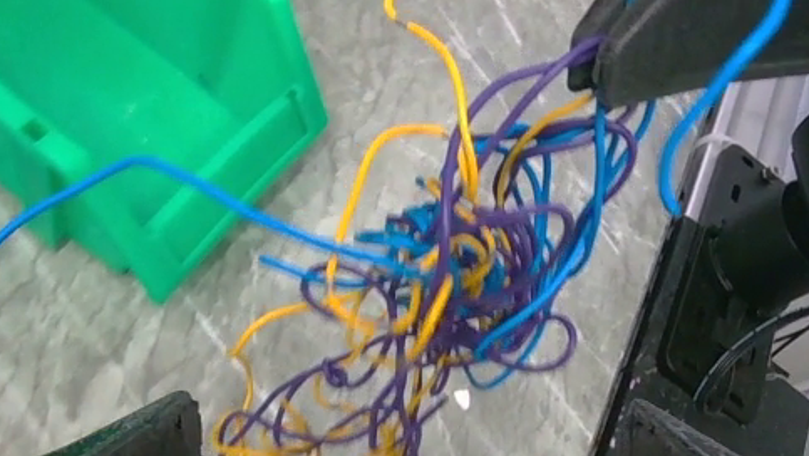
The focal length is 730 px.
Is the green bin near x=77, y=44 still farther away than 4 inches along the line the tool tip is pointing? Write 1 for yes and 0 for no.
1
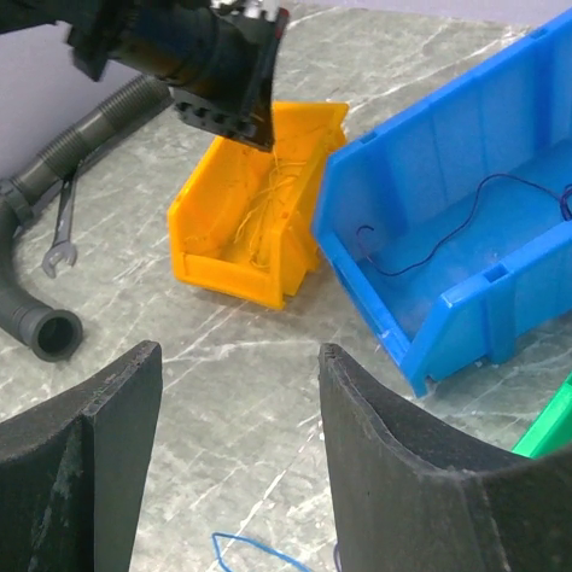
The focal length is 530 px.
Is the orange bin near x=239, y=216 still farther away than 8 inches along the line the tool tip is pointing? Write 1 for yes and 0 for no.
1
